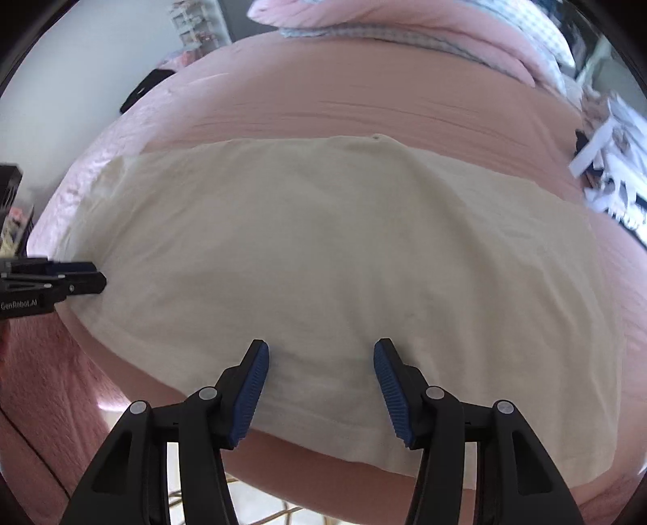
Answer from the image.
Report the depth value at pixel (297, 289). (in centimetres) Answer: 14.5 centimetres
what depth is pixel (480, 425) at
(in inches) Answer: 2.4 inches
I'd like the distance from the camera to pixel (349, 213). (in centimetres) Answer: 16.1 centimetres
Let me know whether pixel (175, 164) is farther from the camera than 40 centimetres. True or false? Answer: false
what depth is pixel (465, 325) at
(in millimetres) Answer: 122 millimetres
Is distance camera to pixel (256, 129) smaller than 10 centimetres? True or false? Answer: false
